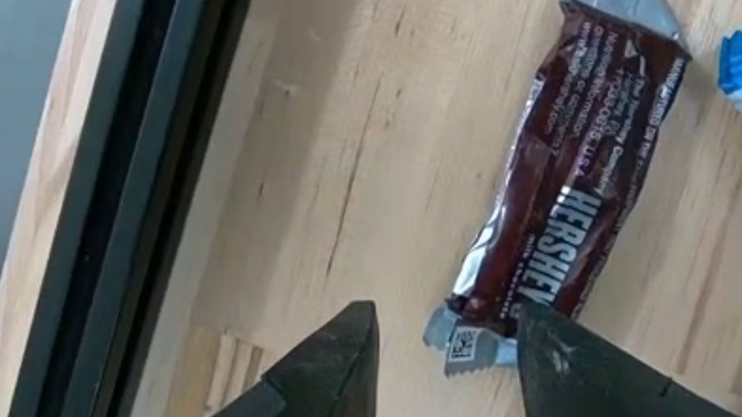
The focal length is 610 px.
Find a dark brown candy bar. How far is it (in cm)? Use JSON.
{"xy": [610, 72], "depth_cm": 12.1}
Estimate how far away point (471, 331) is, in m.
0.128
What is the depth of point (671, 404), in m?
0.068
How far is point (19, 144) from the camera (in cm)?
108.9
